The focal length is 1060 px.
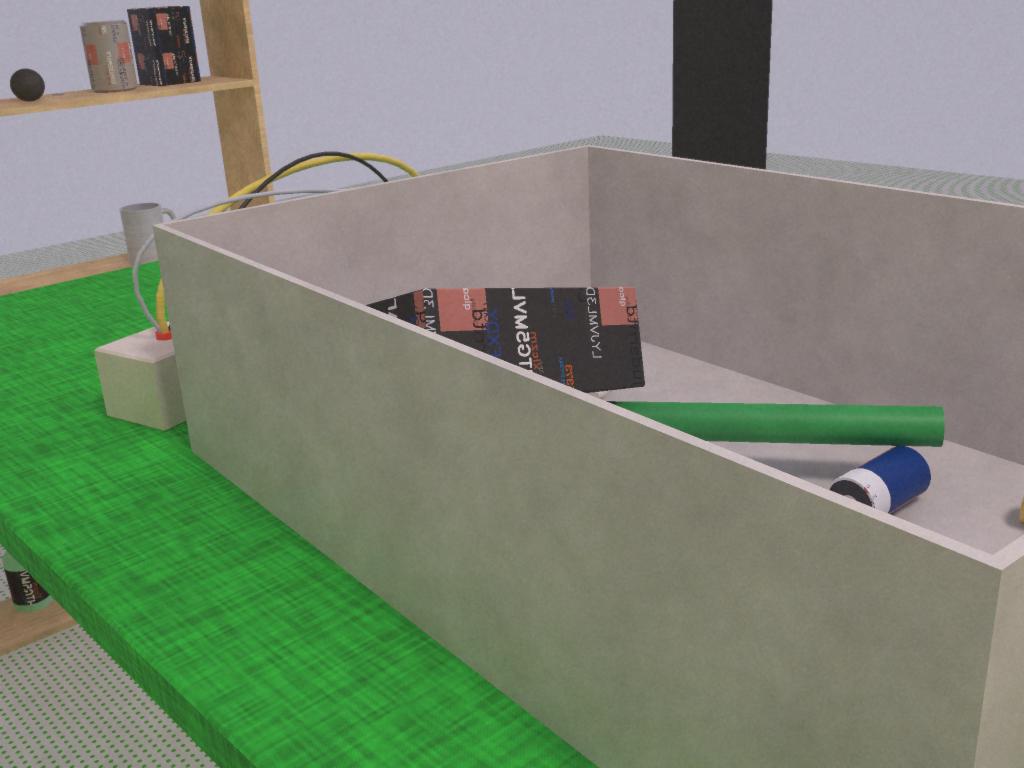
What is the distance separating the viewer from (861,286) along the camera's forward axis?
752 millimetres

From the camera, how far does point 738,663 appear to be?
1.201 feet

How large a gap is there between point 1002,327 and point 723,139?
2.387 meters

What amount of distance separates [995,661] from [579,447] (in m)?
0.166

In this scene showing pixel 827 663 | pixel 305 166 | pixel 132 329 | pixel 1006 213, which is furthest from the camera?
pixel 132 329

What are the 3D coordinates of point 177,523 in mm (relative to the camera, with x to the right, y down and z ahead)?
(-215, 90, 678)

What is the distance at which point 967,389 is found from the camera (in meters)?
0.708

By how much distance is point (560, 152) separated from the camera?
0.920 meters

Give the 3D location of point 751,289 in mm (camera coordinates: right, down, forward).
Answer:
(189, -74, 833)

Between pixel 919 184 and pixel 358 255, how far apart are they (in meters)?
4.701

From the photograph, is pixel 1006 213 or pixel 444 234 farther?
pixel 444 234

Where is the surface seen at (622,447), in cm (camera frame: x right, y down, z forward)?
(4.0, 2.3, 38.5)

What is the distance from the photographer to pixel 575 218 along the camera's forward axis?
951 millimetres

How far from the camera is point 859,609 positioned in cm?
31.7

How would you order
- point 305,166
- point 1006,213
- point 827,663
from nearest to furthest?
point 827,663
point 1006,213
point 305,166

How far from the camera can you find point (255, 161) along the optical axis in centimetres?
192.2

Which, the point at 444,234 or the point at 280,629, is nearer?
the point at 280,629

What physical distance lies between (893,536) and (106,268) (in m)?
1.755

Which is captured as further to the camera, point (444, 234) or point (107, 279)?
point (107, 279)

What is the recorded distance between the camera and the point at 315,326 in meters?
0.560

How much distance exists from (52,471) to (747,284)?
1.774 feet

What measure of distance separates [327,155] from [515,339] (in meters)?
0.400

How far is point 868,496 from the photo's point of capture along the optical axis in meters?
0.608
